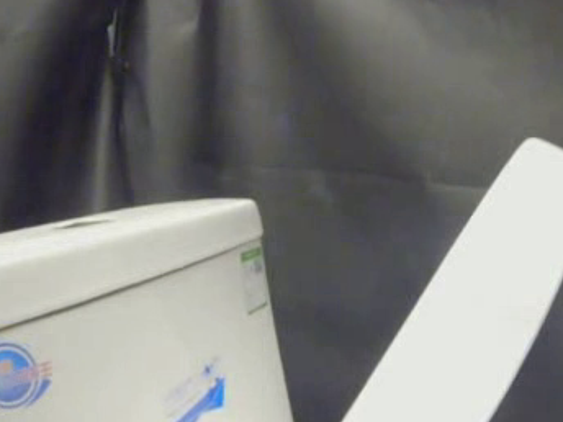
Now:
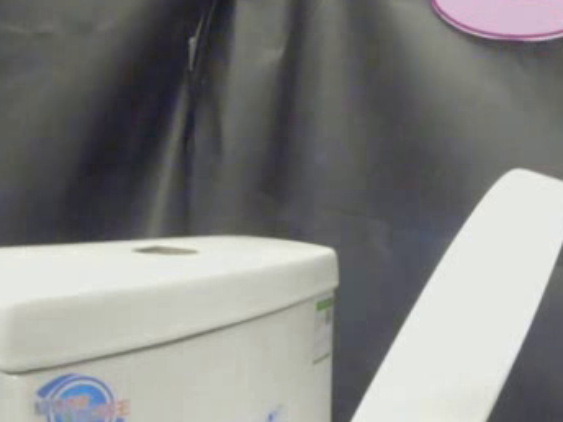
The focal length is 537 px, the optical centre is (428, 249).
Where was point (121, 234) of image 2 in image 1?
[56, 219]
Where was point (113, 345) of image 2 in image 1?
[29, 311]
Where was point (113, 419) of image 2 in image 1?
[40, 381]
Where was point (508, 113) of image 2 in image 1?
[422, 47]
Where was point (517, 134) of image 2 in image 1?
[435, 67]
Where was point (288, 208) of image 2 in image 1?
[225, 172]
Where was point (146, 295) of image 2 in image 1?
[47, 261]
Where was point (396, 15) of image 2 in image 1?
out of view
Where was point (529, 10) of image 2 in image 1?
out of view
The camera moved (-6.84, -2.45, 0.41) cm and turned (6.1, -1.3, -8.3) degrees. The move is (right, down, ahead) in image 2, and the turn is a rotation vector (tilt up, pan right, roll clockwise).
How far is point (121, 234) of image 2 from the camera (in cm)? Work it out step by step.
Match in image 1: (56, 219)
Lens distortion: too large to triangulate
Depth by eye ~ 71.2 cm
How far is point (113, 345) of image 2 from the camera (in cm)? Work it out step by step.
Match in image 1: (29, 311)
Lens distortion: too large to triangulate
Depth by eye ~ 24.1 cm
